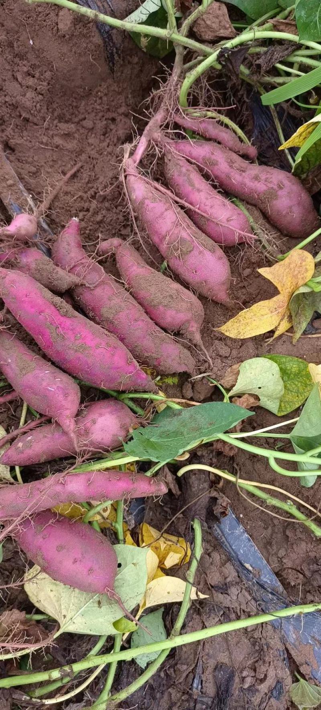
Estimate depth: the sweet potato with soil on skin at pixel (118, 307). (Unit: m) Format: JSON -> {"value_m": 0.51}
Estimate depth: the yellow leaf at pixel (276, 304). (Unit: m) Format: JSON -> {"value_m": 0.50}
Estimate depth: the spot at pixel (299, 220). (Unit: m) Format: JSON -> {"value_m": 0.55}
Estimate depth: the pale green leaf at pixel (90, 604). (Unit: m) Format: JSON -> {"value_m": 0.46}
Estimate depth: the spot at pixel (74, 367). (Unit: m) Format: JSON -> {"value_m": 0.49}
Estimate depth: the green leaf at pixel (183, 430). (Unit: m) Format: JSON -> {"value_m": 0.44}
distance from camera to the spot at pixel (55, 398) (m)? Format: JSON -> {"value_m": 0.47}
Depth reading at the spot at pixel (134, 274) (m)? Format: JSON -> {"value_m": 0.53}
